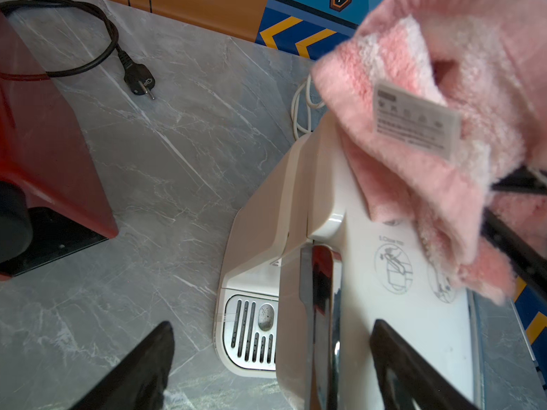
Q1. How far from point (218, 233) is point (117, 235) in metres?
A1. 0.12 m

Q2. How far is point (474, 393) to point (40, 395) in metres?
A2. 0.34 m

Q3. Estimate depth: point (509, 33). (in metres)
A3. 0.08 m

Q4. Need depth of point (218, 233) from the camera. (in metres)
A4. 0.33 m

